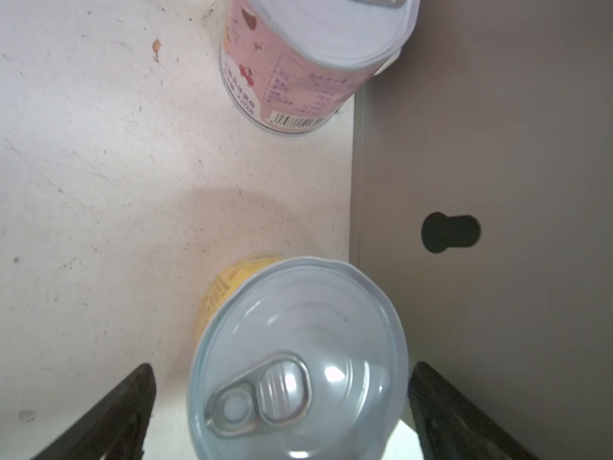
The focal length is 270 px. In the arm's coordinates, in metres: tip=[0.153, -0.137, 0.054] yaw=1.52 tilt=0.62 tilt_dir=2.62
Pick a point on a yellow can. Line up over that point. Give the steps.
Yellow can: at (301, 325)
Spot straight below the gripper: (278, 383)
Error right in the image ≈ 0.004 m
Error up in the image ≈ 0.022 m
Image right, in the arm's axes = (cos(yaw), sin(yaw)) = (cos(1.52), sin(1.52)) = (0.051, 0.999)
Image up, in the arm's axes = (-sin(yaw), cos(yaw)) = (-0.999, 0.051)
Move = error right · image right + error up · image up = 0.004 · (0.051, 0.999) + 0.022 · (-0.999, 0.051) = (-0.022, 0.005) m
Goal = tip + move = (0.153, -0.137) + (-0.022, 0.005) = (0.131, -0.132) m
Distance to move = √((-0.022)² + 0.005²) = 0.023 m
Lined up before the move (within 0.02 m)? 0.023 ≥ 0.02, so no
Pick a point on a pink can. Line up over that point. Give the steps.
Pink can: at (293, 68)
Spot straight below the gripper: (278, 383)
Error right in the image ≈ 0.006 m
Error up in the image ≈ 0.106 m
Image right, in the arm's axes = (cos(yaw), sin(yaw)) = (cos(1.52), sin(1.52)) = (0.051, 0.999)
Image up, in the arm's axes = (-sin(yaw), cos(yaw)) = (-0.999, 0.051)
Move = error right · image right + error up · image up = 0.006 · (0.051, 0.999) + 0.106 · (-0.999, 0.051) = (-0.106, 0.011) m
Goal = tip + move = (0.153, -0.137) + (-0.106, 0.011) = (0.047, -0.126) m
Distance to move = √((-0.106)² + 0.011²) = 0.107 m
Lined up before the move (within 0.02 m)? 0.107 ≥ 0.02, so no
